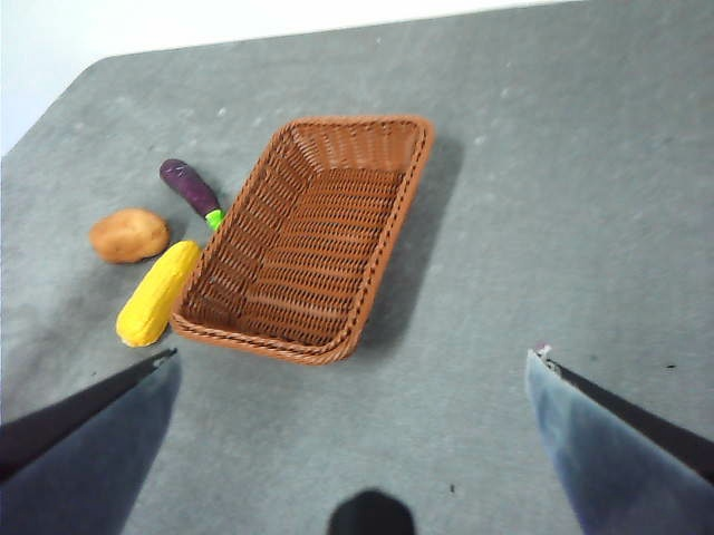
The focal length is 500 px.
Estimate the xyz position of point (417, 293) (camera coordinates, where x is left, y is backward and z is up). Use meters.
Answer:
(-0.049, -0.470, -0.026)

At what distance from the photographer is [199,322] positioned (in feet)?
1.56

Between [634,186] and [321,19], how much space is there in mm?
543

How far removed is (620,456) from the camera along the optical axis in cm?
9.5

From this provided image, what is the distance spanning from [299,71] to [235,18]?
0.18 m

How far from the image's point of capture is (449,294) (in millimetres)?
459

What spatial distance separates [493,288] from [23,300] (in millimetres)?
567

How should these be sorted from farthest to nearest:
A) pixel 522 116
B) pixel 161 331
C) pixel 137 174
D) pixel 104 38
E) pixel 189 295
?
1. pixel 104 38
2. pixel 137 174
3. pixel 522 116
4. pixel 161 331
5. pixel 189 295

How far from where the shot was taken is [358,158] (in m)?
0.57

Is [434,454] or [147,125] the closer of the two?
[434,454]

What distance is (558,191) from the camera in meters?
0.49

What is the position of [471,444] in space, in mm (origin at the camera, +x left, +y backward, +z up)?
(-79, -380, -135)

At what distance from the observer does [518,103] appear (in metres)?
0.57

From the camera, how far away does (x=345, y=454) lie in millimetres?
404

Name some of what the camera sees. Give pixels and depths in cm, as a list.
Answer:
- basket (312,233): 54.5 cm
- eggplant (190,188): 60.8 cm

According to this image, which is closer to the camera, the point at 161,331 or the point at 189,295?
the point at 189,295

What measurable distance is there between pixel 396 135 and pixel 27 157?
0.67m

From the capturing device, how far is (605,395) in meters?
0.11
